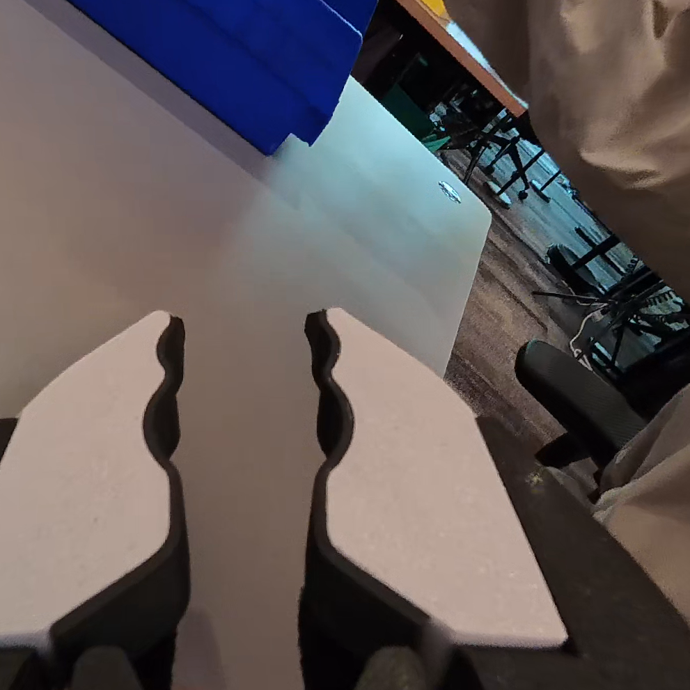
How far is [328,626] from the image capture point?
7.5cm

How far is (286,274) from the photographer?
0.335 m

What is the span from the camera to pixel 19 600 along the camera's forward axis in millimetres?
59

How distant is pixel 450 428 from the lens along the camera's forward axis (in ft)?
0.309

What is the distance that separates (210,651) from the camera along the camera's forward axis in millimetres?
169

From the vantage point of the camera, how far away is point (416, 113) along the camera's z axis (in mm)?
2428

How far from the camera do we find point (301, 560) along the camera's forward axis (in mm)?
215

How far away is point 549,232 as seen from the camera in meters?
4.347
